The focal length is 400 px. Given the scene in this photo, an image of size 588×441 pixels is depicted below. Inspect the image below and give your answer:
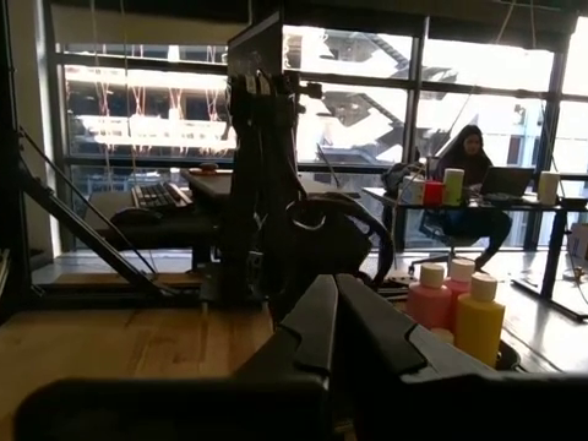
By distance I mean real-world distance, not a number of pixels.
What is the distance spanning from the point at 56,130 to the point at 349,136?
2539 millimetres

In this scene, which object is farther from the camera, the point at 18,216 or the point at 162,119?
the point at 162,119

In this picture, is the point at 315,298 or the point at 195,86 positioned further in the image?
the point at 195,86

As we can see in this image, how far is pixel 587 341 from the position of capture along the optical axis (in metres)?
2.404

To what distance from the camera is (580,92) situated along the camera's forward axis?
3849 millimetres

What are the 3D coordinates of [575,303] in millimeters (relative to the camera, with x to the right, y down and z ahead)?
(2121, 624, 2915)

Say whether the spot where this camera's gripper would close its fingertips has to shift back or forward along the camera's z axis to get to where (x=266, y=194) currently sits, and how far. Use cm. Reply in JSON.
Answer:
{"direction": "forward", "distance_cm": 32.5}

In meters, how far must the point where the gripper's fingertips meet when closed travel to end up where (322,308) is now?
0.028

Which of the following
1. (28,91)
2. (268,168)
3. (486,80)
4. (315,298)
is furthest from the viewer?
(486,80)

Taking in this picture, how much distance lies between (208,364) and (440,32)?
3813 millimetres

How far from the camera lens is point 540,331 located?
251.5 centimetres

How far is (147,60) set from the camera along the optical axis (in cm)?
333.1

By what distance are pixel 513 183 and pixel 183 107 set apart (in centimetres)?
267.0

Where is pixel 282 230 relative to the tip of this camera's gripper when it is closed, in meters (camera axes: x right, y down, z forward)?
(-0.025, -0.008, 0.301)

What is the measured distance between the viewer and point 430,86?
142.00 inches

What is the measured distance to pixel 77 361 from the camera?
53.2 cm

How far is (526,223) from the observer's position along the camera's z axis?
387.2 centimetres

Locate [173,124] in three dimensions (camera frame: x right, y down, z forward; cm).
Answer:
(-104.6, -83.5, 345.9)

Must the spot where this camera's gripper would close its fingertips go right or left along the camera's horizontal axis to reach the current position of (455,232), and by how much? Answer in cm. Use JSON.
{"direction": "right", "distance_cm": 122.0}

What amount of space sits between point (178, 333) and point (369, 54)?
11.260ft

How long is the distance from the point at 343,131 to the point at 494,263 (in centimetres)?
186.8

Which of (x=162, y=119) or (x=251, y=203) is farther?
(x=162, y=119)

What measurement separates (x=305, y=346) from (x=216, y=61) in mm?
3673

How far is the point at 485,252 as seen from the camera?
3.239 metres

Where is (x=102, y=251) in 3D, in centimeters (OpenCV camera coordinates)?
(-32.3, 5.3, 67.4)

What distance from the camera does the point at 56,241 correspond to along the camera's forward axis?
132.71 inches

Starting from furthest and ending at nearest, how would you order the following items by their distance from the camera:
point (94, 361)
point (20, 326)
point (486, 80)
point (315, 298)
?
point (486, 80) → point (20, 326) → point (94, 361) → point (315, 298)
